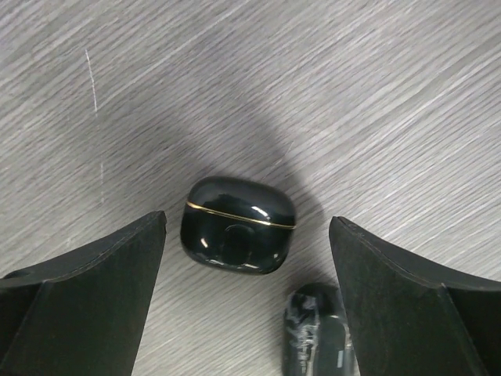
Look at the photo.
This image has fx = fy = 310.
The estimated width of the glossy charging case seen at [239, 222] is 2.0 inches.
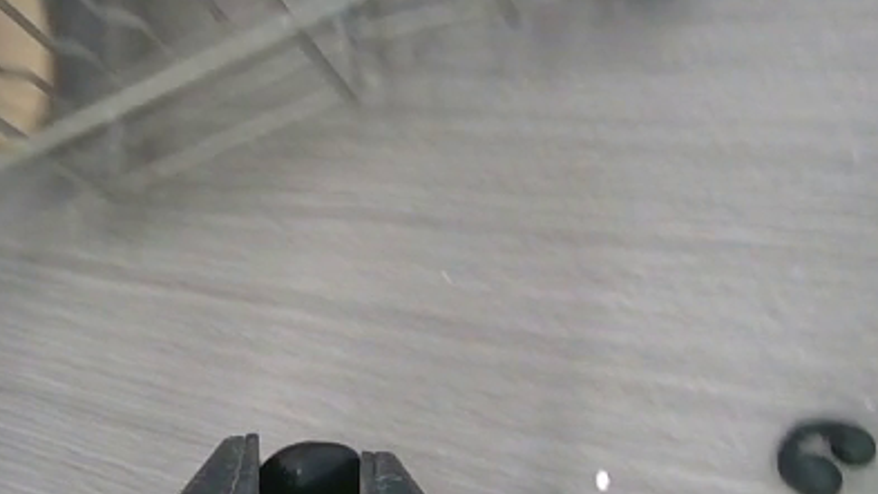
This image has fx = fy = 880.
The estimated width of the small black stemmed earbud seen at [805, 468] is 0.7 inches.
